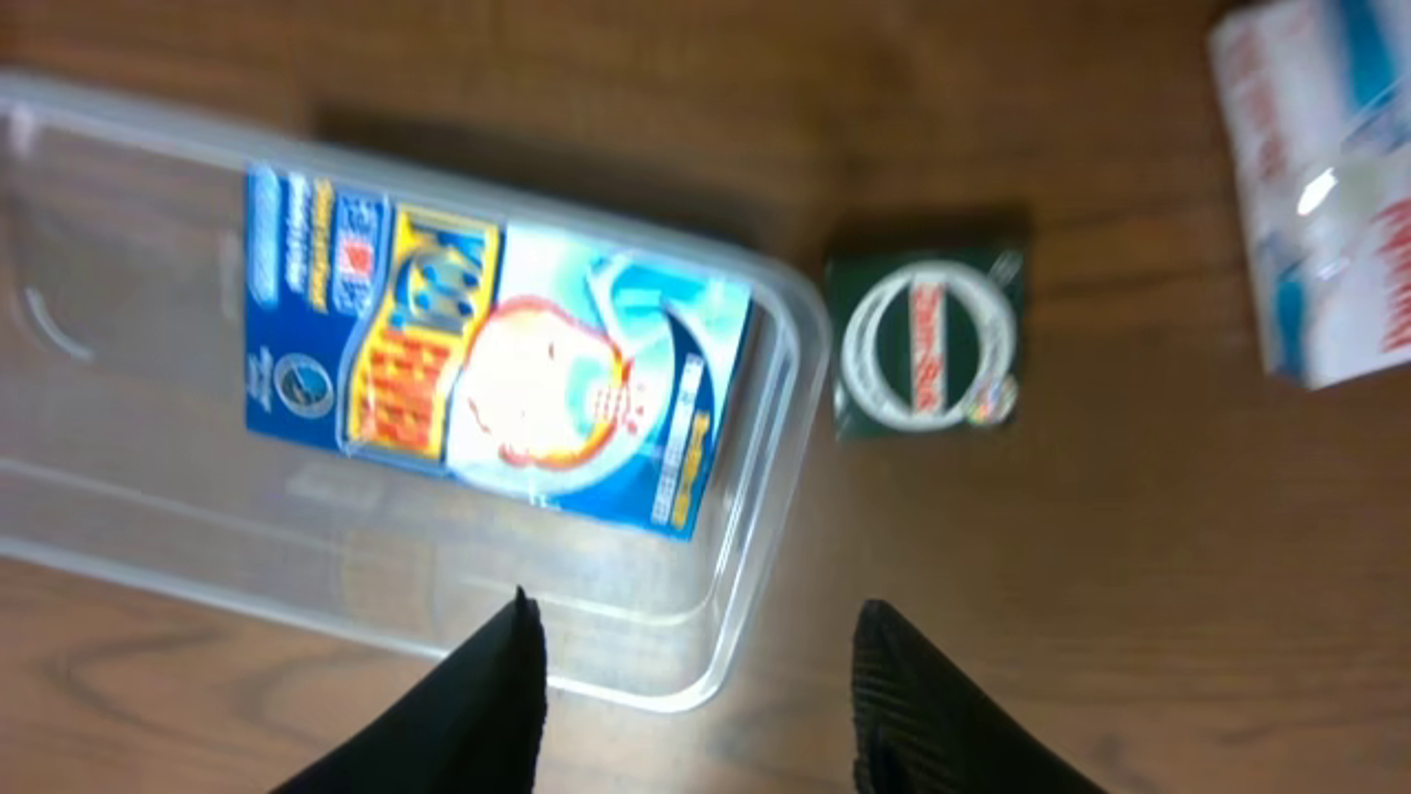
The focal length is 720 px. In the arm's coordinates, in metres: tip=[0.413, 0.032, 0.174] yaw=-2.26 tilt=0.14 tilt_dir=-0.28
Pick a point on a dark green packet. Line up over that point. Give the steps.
Dark green packet: pixel (927, 349)
Where the gripper would land: (727, 366)
Error right in the picture ≈ 0.067 m
Error up in the picture ≈ 0.006 m
Picture right, in the arm's axes = (cos(yaw), sin(yaw)) = (cos(-2.26), sin(-2.26)) = (-0.636, -0.772)
Picture up, in the arm's axes = (-sin(yaw), cos(yaw)) = (0.772, -0.636)
Move = error right · picture right + error up · picture up = 0.067 · (-0.636, -0.772) + 0.006 · (0.772, -0.636) = (-0.038, -0.056) m
Target = tip + move = (0.413, 0.032) + (-0.038, -0.056) = (0.375, -0.024) m
Distance to move = √((-0.038)² + (-0.056)²) = 0.068 m
Already lined up (within 0.02 m)? 0.068 ≥ 0.02, so no
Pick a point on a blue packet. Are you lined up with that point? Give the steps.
Blue packet: pixel (499, 342)
Where the gripper would land: (727, 366)
Error right in the picture ≈ -0.076 m
Error up in the picture ≈ 0.007 m
Picture right, in the arm's axes = (cos(yaw), sin(yaw)) = (cos(-2.26), sin(-2.26)) = (-0.636, -0.772)
Picture up, in the arm's axes = (-sin(yaw), cos(yaw)) = (0.772, -0.636)
Move = error right · picture right + error up · picture up = -0.076 · (-0.636, -0.772) + 0.007 · (0.772, -0.636) = (0.054, 0.054) m
Target = tip + move = (0.413, 0.032) + (0.054, 0.054) = (0.467, 0.086) m
Distance to move = √(0.054² + 0.054²) = 0.076 m
Lined up (within 0.02 m)? 0.076 ≥ 0.02, so no
